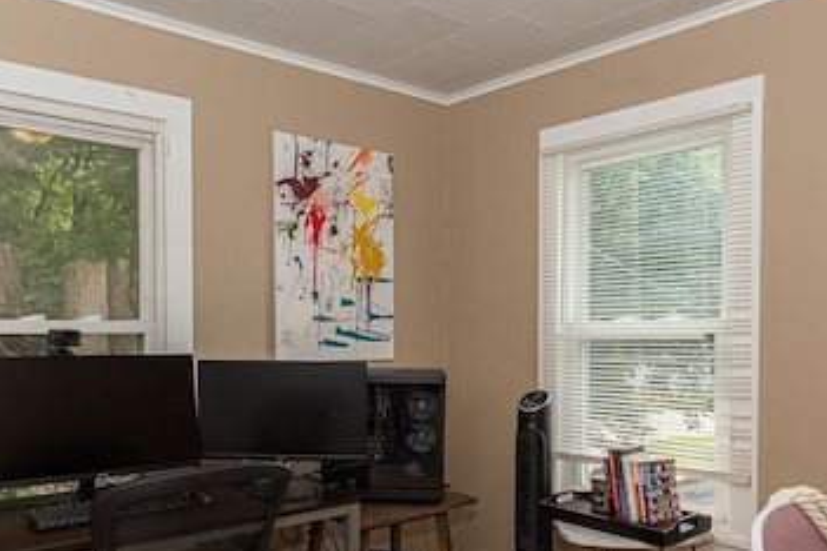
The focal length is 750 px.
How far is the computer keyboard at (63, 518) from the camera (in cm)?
225.8
